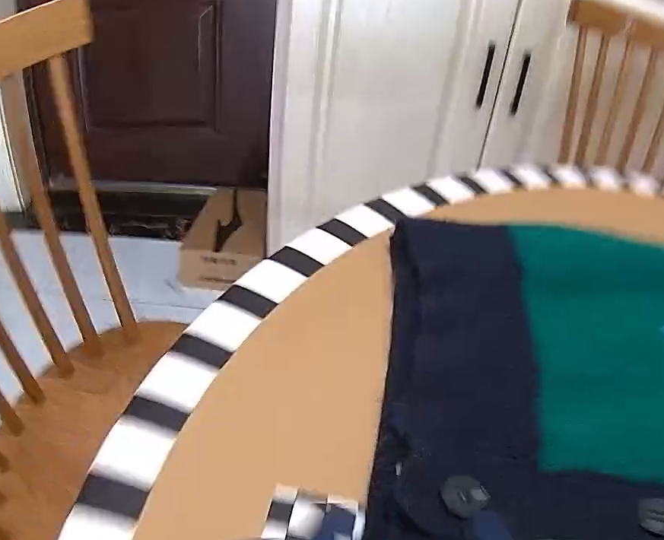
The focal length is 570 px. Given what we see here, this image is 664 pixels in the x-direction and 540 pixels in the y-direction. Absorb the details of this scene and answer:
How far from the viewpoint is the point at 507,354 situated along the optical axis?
296 mm

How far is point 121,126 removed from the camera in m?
1.78

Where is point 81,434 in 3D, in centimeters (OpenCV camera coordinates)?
(-28.3, 16.6, 57.0)

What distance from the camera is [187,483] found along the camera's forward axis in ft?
0.74

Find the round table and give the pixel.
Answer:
(284, 400)

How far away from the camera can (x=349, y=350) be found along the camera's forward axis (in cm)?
29.3

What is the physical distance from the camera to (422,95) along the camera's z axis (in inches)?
42.84

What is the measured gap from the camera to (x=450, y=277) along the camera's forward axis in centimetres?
34.3

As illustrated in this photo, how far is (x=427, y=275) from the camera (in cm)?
34.0

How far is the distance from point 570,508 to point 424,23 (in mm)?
970

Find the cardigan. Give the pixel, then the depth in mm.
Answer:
(620, 387), 283 mm

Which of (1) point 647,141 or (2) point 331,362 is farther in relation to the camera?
(1) point 647,141

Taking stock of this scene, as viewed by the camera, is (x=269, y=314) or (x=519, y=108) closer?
(x=269, y=314)

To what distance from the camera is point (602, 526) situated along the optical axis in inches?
8.26

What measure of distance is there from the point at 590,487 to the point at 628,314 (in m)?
0.14

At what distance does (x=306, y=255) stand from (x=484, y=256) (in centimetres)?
11.4

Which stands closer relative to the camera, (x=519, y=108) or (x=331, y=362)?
(x=331, y=362)

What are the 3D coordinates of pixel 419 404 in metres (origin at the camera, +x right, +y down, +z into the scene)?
(0.041, 0.064, 0.264)

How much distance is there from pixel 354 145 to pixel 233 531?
1031mm
